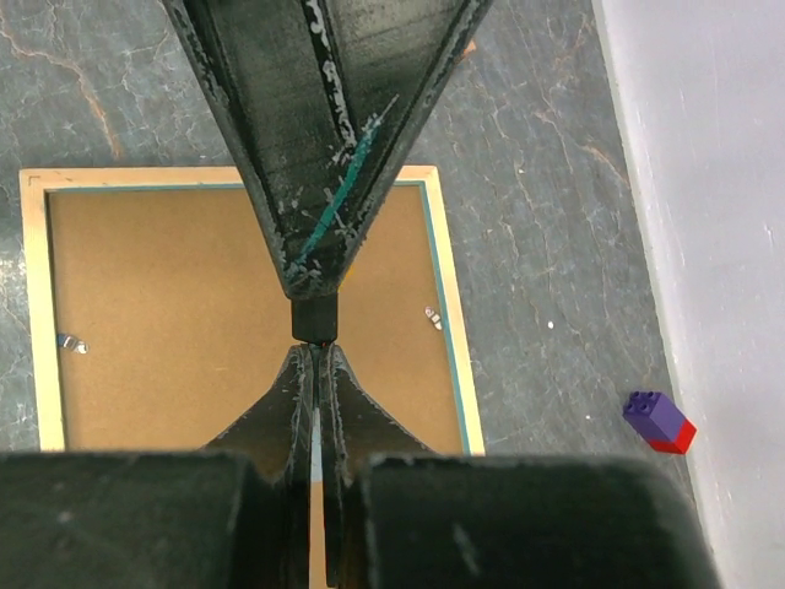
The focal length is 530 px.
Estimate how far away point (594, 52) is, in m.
0.60
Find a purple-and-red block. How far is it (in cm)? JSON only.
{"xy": [659, 421], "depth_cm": 51.1}
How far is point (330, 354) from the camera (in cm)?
13.2
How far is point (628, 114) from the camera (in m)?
0.60
